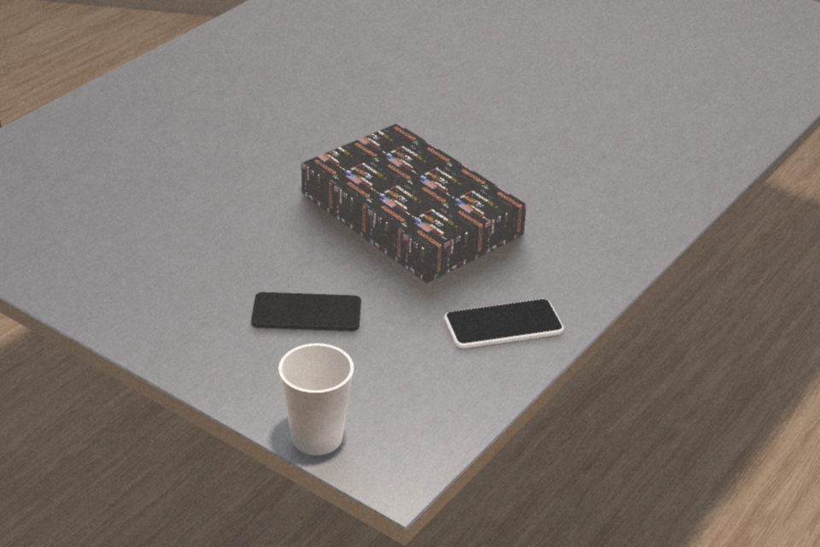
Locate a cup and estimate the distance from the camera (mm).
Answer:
(316, 408), 1594 mm

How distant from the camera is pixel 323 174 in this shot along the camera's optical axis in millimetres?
2041

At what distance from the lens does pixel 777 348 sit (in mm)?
3148

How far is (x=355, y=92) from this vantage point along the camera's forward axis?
234.7 cm

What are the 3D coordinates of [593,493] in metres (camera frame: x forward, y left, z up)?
(2.767, -0.365, -0.438)

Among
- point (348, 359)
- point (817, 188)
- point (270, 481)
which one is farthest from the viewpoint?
point (817, 188)

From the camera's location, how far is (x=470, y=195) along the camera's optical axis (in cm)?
200.9

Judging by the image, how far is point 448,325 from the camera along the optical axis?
1846 mm

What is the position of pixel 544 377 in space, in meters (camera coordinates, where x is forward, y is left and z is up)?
(1.778, -0.172, -0.133)

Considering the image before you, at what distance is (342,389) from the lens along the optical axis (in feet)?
5.22

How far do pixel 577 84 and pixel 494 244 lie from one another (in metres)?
0.52

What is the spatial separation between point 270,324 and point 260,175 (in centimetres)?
37.2

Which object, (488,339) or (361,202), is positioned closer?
(488,339)

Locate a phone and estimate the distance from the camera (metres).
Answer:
(307,311), 1.857 metres

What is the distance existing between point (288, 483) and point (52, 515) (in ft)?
1.50

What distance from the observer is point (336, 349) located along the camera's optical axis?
5.372ft

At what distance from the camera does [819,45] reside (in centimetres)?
253.6

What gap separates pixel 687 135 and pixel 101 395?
139.0 centimetres

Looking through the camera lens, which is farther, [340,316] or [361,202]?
[361,202]
